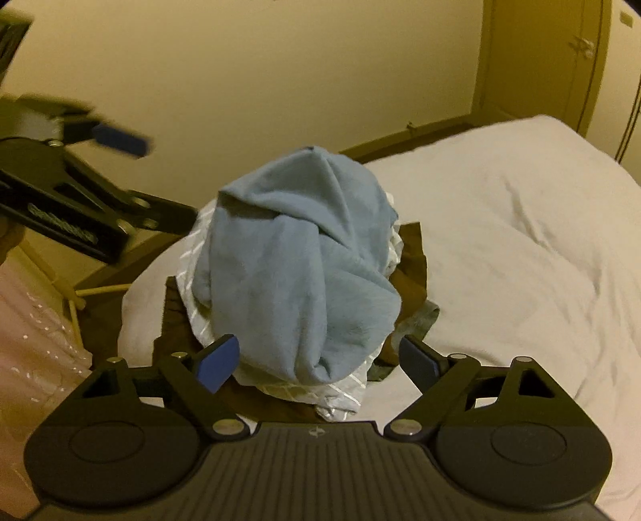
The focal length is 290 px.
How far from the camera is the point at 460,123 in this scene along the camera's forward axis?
2.152 m

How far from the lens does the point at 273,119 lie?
130.5 centimetres

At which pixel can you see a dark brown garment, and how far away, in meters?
(413, 257), 0.415 meters

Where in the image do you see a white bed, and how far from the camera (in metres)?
[521,225], 0.458 metres

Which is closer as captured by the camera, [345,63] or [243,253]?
[243,253]

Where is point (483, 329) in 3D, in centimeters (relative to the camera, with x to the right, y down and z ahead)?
(23.1, 8.0, 35.5)

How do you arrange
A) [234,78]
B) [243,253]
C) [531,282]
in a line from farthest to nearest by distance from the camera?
[234,78], [531,282], [243,253]

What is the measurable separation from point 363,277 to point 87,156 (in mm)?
1277

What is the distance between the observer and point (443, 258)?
1.426 ft

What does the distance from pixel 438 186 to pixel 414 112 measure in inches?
64.21

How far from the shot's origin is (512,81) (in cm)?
164.2

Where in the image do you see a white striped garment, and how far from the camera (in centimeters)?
(341,395), 26.6 centimeters

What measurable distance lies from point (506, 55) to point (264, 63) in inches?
78.62

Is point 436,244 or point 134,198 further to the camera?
point 436,244

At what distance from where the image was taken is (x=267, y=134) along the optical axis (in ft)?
4.433

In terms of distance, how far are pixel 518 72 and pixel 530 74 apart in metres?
0.112

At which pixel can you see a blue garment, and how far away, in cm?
(297, 257), 20.4 cm

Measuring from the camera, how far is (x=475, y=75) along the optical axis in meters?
1.845

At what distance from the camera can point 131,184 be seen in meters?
1.104

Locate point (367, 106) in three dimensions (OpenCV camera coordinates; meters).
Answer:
(0.313, -0.984, 1.552)

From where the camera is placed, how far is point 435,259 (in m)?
0.435
